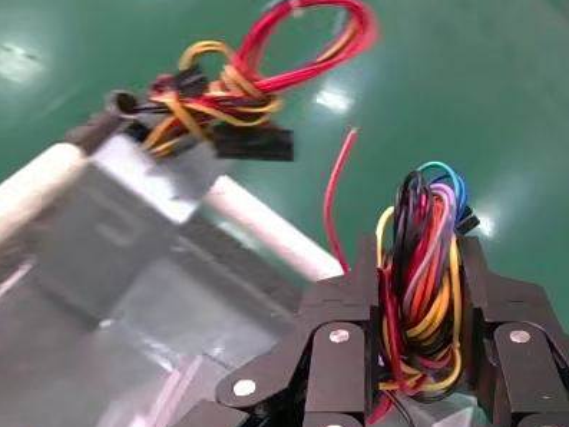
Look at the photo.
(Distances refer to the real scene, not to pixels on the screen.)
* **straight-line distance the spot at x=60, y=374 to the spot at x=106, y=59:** 146 cm
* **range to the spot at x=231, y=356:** 53 cm
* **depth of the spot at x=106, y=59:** 178 cm
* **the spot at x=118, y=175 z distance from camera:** 43 cm
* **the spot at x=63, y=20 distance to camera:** 178 cm
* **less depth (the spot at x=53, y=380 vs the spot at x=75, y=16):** The spot at x=53, y=380
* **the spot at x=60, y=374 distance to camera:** 45 cm
